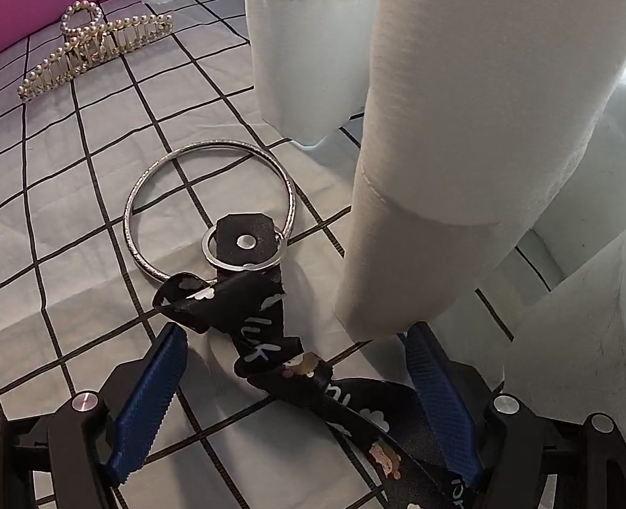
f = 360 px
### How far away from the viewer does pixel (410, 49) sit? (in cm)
approx. 4.6 cm

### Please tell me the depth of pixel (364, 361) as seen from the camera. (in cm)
approx. 12.1 cm

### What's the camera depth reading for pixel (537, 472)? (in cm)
approx. 5.2 cm

